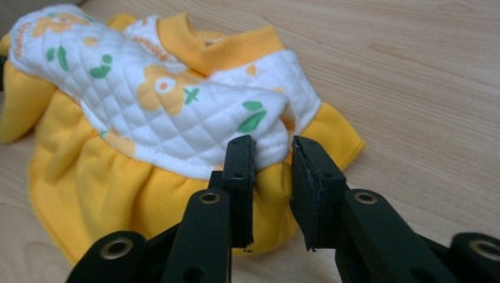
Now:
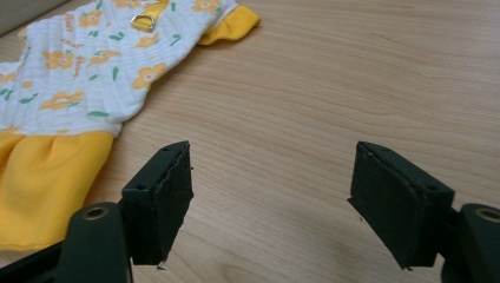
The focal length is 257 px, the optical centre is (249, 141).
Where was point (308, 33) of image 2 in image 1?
[472, 87]
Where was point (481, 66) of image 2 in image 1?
out of view
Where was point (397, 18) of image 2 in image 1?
out of view
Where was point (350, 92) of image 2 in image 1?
out of view
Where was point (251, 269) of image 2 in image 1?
out of view
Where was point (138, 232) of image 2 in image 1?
on the gripper
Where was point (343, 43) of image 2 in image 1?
out of view
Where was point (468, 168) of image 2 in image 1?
out of view
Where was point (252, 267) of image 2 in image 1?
out of view
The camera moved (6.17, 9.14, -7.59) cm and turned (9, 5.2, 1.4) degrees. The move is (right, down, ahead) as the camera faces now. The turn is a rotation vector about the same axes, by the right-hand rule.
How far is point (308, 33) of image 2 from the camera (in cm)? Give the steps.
Match in image 1: (472, 87)
Lens distortion: small
Corrected for the turn = (472, 87) rotated by (-9, -5.2, -1.4) degrees = (429, 126)
Disparity in x = 429 - 308 = 121 px
Pixels from centre = 429 - 249 = 180 px
Depth = (focal length * move right - pixels from centre * move ahead) / disparity = (257 * 6.17 - 180 * (-7.59)) / 121 = (1585.69 - (-1366.2)) / 121 = 2951.89 / 121 = 24.4 cm
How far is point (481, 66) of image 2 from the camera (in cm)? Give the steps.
Match in image 1: out of view, so can't triangulate
Estimated depth: about 18.4 cm
